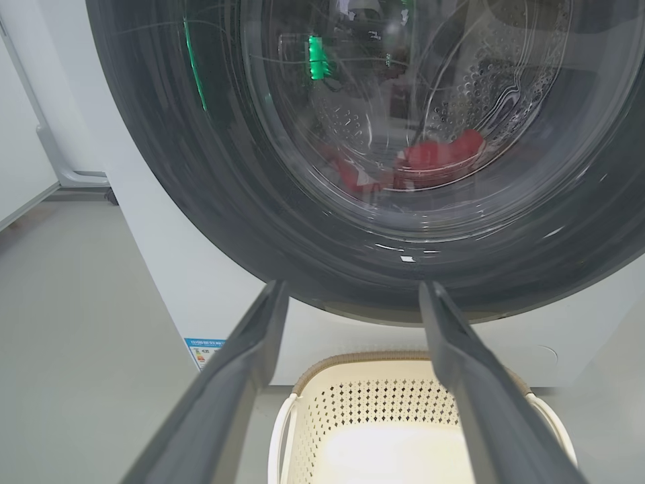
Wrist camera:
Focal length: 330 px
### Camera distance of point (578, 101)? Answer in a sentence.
The distance between the camera and point (578, 101) comes out to 10.1 inches.

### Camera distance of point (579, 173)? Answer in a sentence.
In this image, the depth of point (579, 173) is roughly 10.1 inches.

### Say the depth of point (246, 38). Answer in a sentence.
Along the camera's viewing axis, point (246, 38) is 10.1 inches out.

